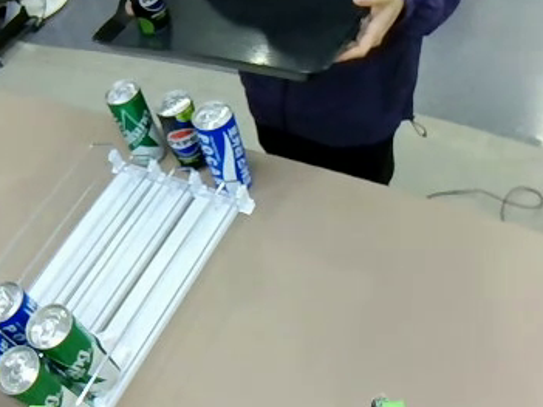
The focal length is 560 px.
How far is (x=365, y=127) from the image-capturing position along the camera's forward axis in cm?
86.3

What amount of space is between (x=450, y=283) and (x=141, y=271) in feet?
1.33

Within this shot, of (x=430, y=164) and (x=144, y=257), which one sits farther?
(x=430, y=164)

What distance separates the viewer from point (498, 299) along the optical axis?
22.86 inches

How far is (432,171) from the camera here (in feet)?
6.04

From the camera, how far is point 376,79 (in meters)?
0.78

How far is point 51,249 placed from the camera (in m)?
0.82

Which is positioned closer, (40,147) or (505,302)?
(505,302)

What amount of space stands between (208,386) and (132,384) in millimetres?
103

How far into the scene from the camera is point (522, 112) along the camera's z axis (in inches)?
74.26

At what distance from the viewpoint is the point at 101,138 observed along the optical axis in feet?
3.08

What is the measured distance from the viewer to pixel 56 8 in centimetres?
284.5

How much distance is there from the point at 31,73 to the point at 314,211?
223.4 centimetres

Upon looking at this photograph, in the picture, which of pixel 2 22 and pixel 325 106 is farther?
pixel 2 22

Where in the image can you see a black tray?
(274, 16)

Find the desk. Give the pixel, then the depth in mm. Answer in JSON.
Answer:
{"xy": [351, 319], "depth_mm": 624}

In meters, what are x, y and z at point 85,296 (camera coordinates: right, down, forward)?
(-0.258, 0.128, 0.750)

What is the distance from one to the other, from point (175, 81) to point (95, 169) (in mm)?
1417

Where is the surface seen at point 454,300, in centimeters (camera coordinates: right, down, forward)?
(20.3, 10.5, 59.7)
